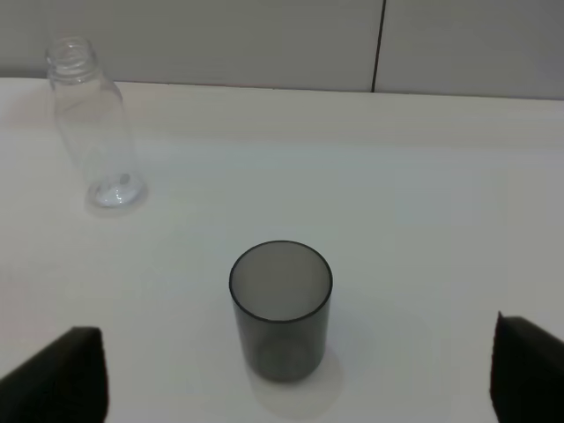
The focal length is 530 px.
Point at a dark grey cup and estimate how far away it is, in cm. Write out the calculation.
Location: (280, 281)
Endpoints: (269, 378), (286, 240)
Apparent size = √((286 - 269)² + (378 - 240)²) = 139 px
True size ≈ 10.5 cm
Distance = focal length × true size / apparent size = 530 × 10.5 / 139 = 40.0 cm
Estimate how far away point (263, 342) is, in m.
0.353
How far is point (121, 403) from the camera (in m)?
0.397
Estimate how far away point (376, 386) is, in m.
0.401
